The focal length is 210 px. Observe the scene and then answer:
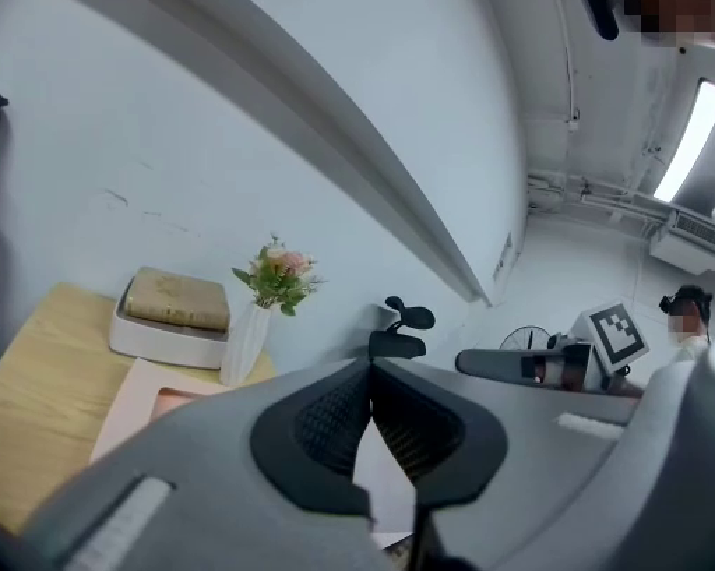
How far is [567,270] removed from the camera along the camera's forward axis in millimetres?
2212

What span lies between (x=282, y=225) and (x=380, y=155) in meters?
0.42

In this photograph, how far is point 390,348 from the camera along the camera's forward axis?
1045 millimetres

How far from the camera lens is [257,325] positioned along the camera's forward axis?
0.43 metres

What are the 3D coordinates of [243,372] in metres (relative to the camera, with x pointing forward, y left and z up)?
(0.437, 0.254, -0.198)

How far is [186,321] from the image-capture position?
40.0 centimetres

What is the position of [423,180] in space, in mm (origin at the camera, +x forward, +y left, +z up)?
(745, -262, 414)

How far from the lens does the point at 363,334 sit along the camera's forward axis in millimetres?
1149

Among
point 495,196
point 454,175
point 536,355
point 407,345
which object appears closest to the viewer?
point 536,355

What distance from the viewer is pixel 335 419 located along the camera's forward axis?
85 mm

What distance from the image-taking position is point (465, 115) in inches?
30.61

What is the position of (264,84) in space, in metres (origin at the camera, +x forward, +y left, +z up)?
(0.417, 0.278, 0.560)

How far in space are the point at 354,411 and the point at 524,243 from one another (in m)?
3.72

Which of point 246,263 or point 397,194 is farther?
point 397,194

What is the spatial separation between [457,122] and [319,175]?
0.73 meters

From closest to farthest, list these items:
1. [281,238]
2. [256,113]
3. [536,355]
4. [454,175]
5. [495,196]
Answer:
[536,355], [256,113], [281,238], [454,175], [495,196]

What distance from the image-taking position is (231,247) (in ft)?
1.88

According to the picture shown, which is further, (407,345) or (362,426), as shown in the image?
(407,345)

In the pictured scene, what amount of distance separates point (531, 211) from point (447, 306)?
8.455 ft

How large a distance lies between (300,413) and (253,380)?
0.55 m

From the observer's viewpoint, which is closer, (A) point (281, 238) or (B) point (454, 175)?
(A) point (281, 238)

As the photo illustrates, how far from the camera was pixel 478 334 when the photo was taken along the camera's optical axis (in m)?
2.67

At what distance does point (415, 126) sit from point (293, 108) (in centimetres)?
42.6
